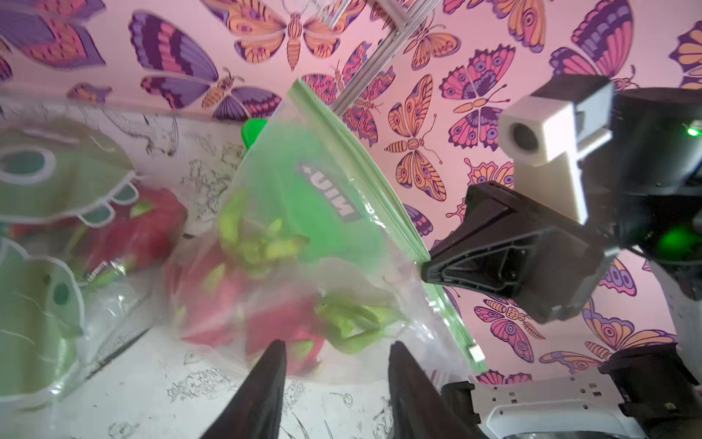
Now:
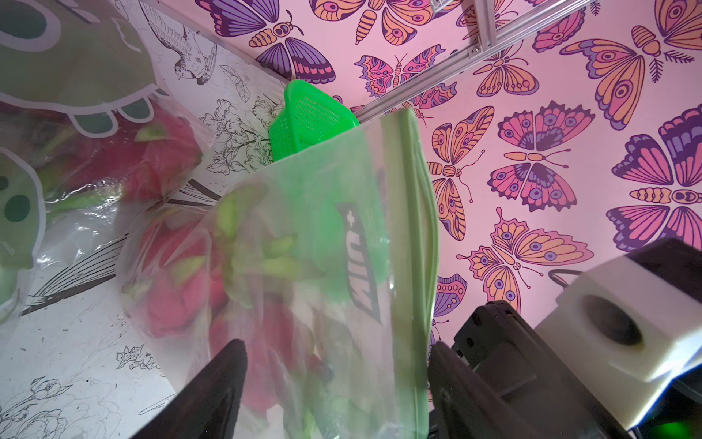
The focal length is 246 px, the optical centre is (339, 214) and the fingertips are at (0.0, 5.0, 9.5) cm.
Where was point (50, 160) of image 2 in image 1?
[73, 254]
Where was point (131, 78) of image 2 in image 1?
[114, 172]
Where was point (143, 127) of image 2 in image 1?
[134, 205]
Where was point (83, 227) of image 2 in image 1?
[112, 297]
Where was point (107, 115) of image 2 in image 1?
[104, 205]
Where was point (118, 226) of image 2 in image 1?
[138, 288]
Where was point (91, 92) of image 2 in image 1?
[88, 192]
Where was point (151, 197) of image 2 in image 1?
[157, 257]
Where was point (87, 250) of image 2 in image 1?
[120, 312]
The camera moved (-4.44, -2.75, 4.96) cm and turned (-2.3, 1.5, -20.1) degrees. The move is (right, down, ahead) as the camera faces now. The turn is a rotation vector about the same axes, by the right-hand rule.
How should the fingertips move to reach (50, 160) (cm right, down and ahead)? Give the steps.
In image 1: (73, 254)
Lens distortion: small, but non-square pixels can throw off triangulation
Depth by eye ≈ 17.4 cm
Right of the camera ≈ -20.5 cm
Down from the camera ≈ -3.6 cm
From the fingertips = (right, down, depth) − fingertips = (-20.5, -3.6, 17.4) − (0.0, 5.0, 9.5) = (-20.5, -8.6, 7.9) cm
Between the fingers? no
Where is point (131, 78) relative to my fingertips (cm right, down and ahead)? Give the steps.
In image 1: (114, 172)
Lens distortion: small
Corrected for the turn = (114, 172) rotated by (2.3, -1.5, 20.1) degrees = (130, 82)
Disparity in y = 82 − 78 = 4 px, too small to triangulate
Depth by eye ≈ 20.9 cm
Right of the camera ≈ -17.7 cm
Down from the camera ≈ -10.9 cm
From the fingertips = (right, down, depth) − fingertips = (-17.7, -10.9, 20.9) − (0.0, 5.0, 9.5) = (-17.7, -15.9, 11.4) cm
Between the fingers? no
